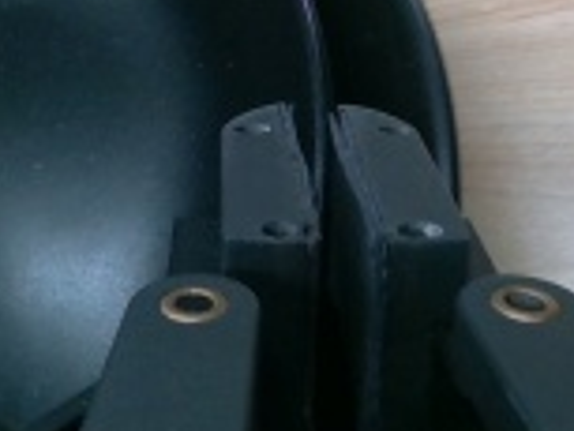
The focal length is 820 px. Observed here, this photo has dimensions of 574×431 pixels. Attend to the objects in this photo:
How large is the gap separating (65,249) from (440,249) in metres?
0.11

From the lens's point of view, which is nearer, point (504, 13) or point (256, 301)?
point (256, 301)

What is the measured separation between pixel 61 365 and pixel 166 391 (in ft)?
0.33

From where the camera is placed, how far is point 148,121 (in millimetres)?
169

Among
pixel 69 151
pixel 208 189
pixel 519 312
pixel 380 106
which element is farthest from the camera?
pixel 69 151

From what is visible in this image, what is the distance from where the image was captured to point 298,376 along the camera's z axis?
0.08 m

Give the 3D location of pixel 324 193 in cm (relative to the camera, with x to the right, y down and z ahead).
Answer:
(0.4, -0.3, 9.8)

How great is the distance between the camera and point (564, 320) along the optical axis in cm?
7.2

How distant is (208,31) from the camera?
165 mm

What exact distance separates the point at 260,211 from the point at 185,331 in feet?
0.06

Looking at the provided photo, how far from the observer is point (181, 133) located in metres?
0.16

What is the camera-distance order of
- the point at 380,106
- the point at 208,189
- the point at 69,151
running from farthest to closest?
the point at 69,151
the point at 208,189
the point at 380,106

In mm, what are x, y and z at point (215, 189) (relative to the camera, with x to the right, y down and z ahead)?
(-14, -5, 154)

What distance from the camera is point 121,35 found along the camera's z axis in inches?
7.05

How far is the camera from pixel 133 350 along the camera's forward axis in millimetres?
66

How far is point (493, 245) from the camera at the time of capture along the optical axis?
0.15 m

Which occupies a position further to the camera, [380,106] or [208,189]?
[208,189]

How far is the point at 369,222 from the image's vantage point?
0.08 metres

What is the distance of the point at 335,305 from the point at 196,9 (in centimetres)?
9.8

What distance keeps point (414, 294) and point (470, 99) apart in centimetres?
9.8

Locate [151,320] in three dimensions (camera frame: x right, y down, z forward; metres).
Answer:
(-0.012, 0.009, 0.070)

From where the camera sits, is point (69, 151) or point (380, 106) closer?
point (380, 106)
